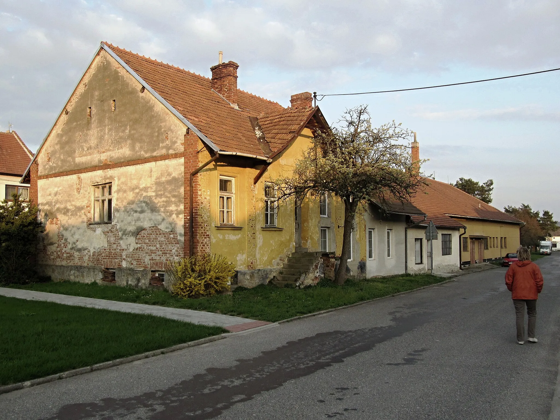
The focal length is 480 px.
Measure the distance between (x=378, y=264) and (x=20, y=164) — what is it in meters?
21.3

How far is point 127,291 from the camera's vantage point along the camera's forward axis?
15.1m

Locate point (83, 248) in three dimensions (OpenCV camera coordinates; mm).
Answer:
(-7294, 1424, 17875)

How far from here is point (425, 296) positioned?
652 inches

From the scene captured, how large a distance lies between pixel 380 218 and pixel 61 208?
1420cm

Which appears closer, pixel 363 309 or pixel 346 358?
pixel 346 358

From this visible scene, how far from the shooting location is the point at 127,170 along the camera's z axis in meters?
16.6

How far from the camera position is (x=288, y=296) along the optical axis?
47.1 ft

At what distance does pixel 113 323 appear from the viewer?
9.75 metres

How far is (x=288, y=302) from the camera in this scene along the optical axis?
43.9ft

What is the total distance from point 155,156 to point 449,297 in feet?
35.6

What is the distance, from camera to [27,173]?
20594mm

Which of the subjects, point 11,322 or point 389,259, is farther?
point 389,259

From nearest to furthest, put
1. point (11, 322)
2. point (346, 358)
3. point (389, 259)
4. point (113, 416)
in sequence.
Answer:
point (113, 416) → point (346, 358) → point (11, 322) → point (389, 259)

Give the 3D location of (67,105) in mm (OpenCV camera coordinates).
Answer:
(-8426, -4145, 19156)

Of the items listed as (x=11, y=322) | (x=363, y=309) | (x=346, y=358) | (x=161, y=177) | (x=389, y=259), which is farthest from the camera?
(x=389, y=259)

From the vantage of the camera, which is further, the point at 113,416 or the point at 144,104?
the point at 144,104

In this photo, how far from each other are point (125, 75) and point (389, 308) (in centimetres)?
1179

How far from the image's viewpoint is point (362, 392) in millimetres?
5754

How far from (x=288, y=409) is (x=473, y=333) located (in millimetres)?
5742

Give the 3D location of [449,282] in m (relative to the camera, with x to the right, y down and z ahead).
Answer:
(7.87, 3.39, 22.44)

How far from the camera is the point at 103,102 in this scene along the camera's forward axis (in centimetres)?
1767

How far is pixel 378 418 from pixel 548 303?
38.7 ft
